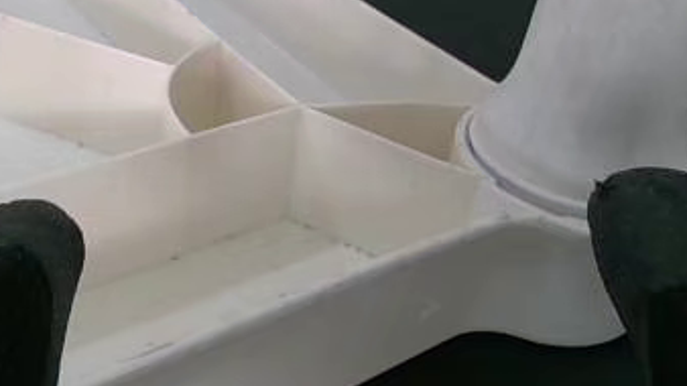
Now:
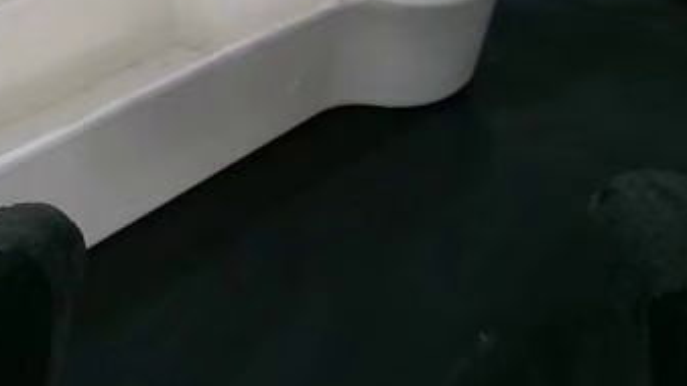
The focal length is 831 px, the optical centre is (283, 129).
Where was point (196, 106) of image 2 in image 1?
[316, 327]
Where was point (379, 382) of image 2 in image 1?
out of view
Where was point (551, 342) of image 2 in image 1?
out of view
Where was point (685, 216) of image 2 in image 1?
on the gripper
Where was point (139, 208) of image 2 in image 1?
out of view
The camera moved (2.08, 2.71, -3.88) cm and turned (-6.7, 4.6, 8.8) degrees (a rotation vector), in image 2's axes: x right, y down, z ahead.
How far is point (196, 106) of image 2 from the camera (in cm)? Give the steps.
Match in image 1: (316, 327)
Lens distortion: small
Without the rotation = (316, 327) rotated by (6.7, -4.6, -8.8) degrees = (271, 225)
Disparity in y = 225 - 106 = 119 px
Pixels from centre = 225 - 129 = 96 px
Depth = (focal length * move down - pixels from centre * move ahead) / disparity = (831 * 2.71 - 96 * (-3.88)) / 119 = (2252.01 - (-372.48)) / 119 = 2624.49 / 119 = 22.1 cm
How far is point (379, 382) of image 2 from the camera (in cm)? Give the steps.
Match in image 1: out of view, so can't triangulate
Depth ~ 19.2 cm
